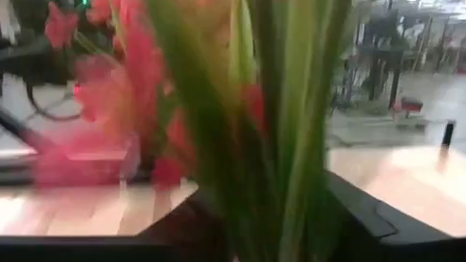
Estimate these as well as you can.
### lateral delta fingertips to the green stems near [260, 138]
left: 0.2 inches

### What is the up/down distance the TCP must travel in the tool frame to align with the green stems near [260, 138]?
up: 0.9 inches

